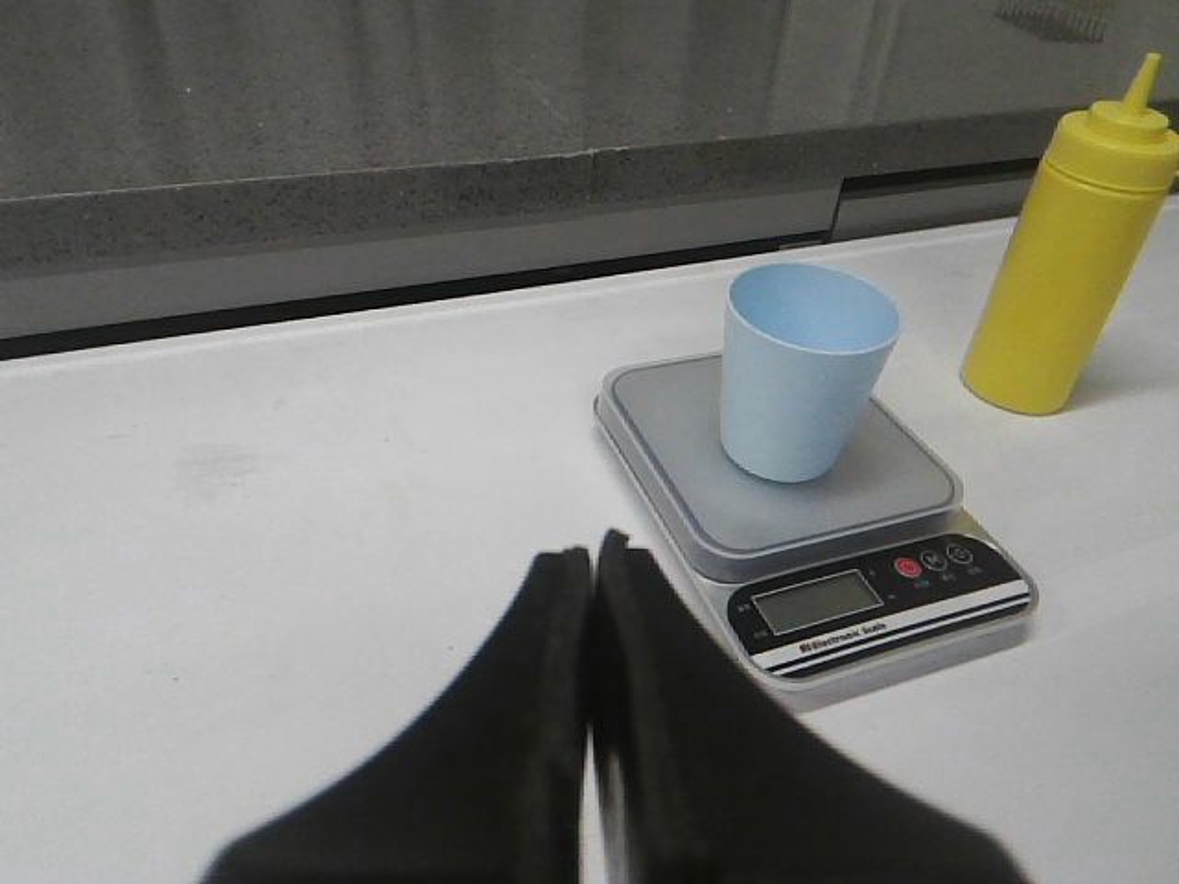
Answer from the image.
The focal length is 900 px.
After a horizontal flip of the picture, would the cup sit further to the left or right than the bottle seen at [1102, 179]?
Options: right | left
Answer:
right
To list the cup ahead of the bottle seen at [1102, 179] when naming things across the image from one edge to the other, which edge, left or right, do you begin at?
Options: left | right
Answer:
left
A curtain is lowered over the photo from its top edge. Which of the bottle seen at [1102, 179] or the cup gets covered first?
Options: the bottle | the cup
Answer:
the bottle
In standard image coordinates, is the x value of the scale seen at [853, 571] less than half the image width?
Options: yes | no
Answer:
no
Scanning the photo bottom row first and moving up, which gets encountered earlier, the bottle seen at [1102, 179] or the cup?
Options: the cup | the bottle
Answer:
the cup
